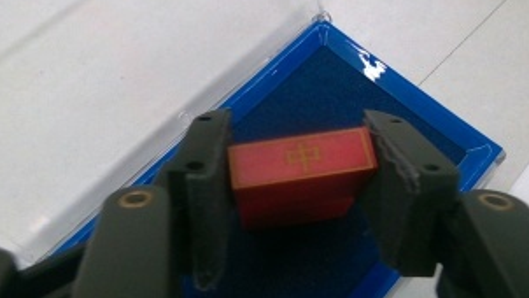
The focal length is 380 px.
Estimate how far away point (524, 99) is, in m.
0.155
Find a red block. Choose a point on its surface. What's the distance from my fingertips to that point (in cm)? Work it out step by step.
Where the fingertips would meet: at (286, 160), depth ≈ 10.8 cm
Red block: at (302, 172), depth ≈ 7.7 cm
Forward = object depth - fingertip depth = 7.7 - 10.8 = -3.1 cm
Right of the fingertips ≈ 0.2 cm
Down from the fingertips ≈ 0.4 cm
Distance = √(forward² + right² + down²) = √((-3.1)² + 0.2² + 0.4²) = 3.1 cm
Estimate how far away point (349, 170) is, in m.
0.078
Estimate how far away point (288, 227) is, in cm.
12.3
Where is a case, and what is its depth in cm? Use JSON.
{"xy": [442, 134], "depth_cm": 13.4}
